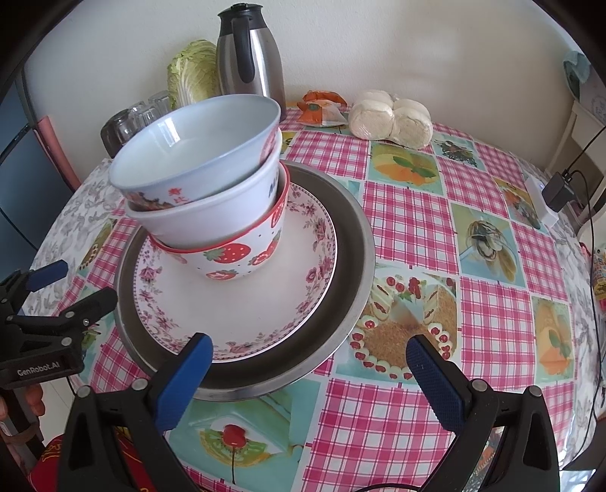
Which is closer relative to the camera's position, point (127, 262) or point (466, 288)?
point (127, 262)

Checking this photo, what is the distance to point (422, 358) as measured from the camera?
84mm

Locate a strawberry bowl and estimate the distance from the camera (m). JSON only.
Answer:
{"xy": [235, 253], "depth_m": 0.140}

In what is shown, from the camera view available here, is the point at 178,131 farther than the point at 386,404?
No

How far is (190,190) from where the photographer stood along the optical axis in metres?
0.093

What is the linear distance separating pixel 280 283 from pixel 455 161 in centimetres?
38.8

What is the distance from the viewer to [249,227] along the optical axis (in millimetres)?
131

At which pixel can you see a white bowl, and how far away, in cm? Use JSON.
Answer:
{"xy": [212, 215], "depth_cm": 10.9}

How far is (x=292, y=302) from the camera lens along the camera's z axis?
171 mm

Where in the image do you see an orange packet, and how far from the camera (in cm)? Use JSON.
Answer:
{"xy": [322, 110], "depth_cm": 35.0}

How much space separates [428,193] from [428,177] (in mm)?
38

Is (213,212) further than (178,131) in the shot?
No

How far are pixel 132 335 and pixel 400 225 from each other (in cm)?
29.1

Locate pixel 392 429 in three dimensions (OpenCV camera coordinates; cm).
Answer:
(7.1, 13.5, 14.9)

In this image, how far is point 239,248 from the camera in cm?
13.6

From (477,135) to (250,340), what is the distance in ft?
2.253

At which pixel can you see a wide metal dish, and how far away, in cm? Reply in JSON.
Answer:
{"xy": [352, 265], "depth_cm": 16.4}

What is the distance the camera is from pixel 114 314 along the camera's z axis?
0.145 metres

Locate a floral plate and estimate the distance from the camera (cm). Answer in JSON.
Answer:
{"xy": [242, 314], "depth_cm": 17.2}

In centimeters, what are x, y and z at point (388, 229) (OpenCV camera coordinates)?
(9.3, -4.3, 25.3)

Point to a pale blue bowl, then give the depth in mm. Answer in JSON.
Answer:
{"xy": [197, 151], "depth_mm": 139}

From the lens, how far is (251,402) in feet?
0.548

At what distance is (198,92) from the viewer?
0.347 meters
